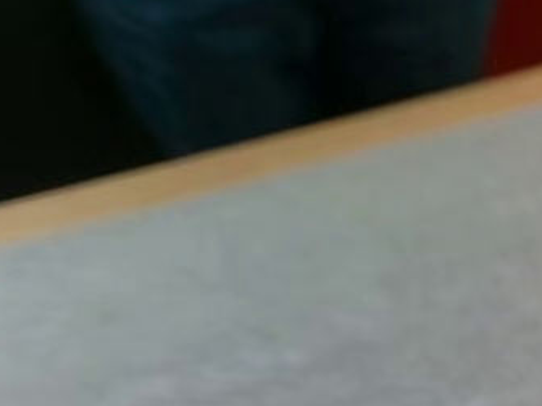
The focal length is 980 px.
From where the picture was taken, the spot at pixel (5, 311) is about 25.5 inches away.
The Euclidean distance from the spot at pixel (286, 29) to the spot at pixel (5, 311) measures 11.5 inches.
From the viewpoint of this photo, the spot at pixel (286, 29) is 29.5 inches away.
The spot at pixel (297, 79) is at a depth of 31.2 inches.
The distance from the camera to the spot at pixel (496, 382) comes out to 21.3 inches.
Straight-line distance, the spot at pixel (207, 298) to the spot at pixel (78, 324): 3.3 inches.
